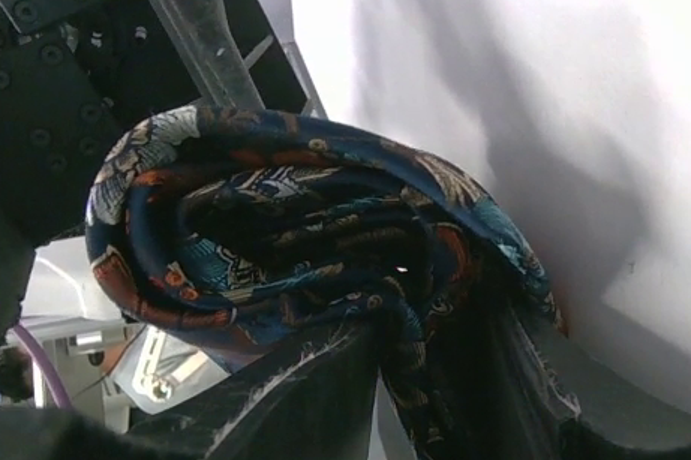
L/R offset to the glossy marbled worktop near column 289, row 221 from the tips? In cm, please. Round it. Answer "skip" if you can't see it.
skip

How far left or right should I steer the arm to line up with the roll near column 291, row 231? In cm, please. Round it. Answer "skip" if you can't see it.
left: 3 cm

